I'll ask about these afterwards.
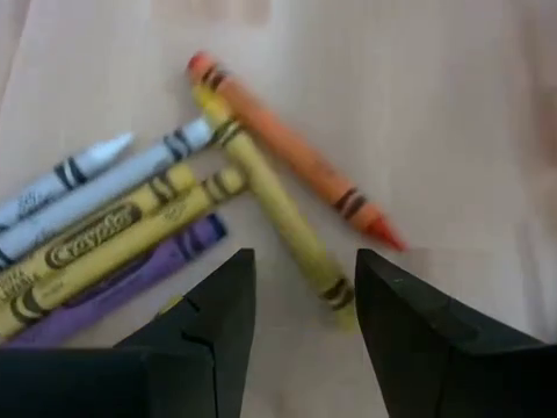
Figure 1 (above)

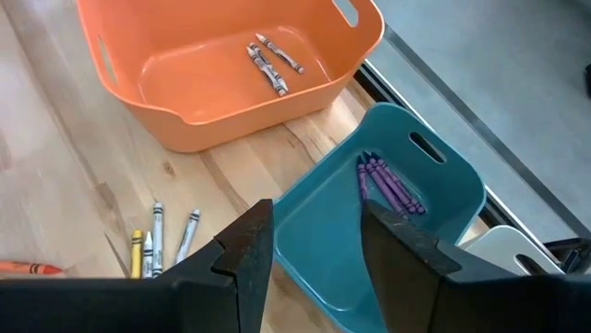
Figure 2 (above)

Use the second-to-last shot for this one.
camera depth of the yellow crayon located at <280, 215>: 115 millimeters
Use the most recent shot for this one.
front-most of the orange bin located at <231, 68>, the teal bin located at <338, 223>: the teal bin
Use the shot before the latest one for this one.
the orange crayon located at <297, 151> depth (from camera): 119 millimeters
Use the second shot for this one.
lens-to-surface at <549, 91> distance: 1728 millimeters
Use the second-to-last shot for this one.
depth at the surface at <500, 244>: 122 millimeters
